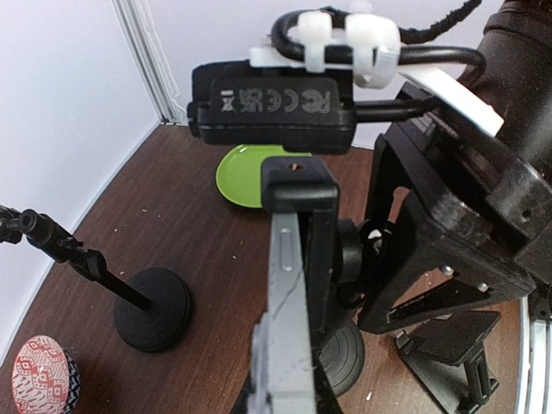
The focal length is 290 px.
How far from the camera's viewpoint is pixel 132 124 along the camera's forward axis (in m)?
0.55

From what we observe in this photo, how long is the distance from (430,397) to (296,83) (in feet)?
1.05

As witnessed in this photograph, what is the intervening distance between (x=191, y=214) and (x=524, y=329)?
493 mm

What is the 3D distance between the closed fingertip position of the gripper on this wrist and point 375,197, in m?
0.08

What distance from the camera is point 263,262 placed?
0.36 m

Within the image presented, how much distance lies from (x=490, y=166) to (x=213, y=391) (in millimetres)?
320

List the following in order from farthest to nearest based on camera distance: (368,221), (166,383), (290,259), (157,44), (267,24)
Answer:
(157,44) → (267,24) → (166,383) → (368,221) → (290,259)

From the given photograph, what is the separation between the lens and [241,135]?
7.9 centimetres

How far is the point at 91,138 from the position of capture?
0.46m

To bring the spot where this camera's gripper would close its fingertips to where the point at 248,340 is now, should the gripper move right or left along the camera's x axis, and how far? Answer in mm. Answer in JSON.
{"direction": "left", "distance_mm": 40}

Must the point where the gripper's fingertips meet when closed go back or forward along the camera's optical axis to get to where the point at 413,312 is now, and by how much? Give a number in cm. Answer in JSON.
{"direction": "forward", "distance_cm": 1.9}

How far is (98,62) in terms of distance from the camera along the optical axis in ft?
1.38

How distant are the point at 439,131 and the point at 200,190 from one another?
41.0cm

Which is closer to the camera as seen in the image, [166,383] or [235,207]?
[166,383]

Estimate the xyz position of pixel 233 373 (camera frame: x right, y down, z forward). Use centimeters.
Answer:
(-5.5, 17.2, 28.3)

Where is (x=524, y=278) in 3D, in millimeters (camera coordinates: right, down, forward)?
(85, 22, 77)

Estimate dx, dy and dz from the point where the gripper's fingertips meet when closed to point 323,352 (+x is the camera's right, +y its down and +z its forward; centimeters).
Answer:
(4.1, 9.3, 19.2)

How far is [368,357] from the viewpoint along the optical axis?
0.28 metres

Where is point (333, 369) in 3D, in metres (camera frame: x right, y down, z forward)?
(0.052, 0.162, 0.274)

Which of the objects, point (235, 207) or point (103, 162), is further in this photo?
point (103, 162)

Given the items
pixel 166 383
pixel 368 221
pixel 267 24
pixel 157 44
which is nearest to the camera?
pixel 368 221

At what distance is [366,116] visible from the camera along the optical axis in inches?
3.17

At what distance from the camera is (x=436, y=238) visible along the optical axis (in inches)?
2.84

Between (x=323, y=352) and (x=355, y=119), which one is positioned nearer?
(x=355, y=119)

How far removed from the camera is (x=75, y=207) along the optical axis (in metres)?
0.45

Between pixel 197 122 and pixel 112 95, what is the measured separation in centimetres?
55.2

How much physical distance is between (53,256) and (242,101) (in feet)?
0.72
